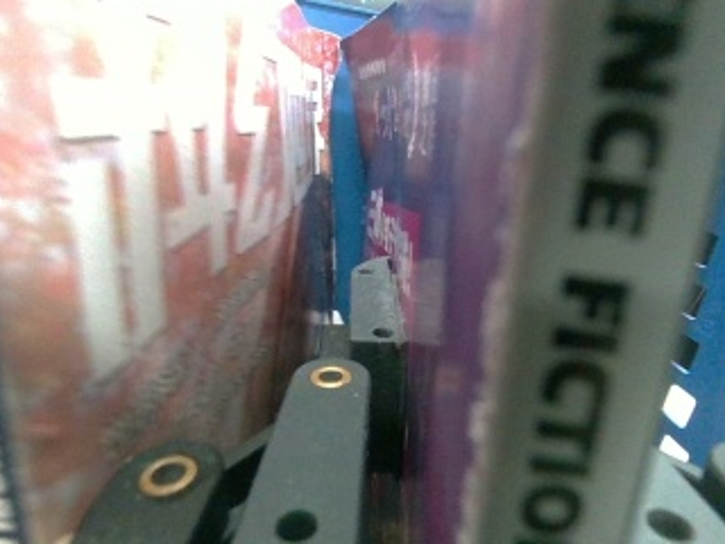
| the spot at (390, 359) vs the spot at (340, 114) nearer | The spot at (390, 359) |
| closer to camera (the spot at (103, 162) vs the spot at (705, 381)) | The spot at (103, 162) |
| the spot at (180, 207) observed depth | 6.7 cm |
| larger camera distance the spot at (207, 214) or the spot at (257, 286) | The spot at (257, 286) |
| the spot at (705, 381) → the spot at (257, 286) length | 15.5 cm |
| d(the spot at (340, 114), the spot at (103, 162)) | 17.1 cm |
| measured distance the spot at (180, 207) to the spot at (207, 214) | 1.0 cm |
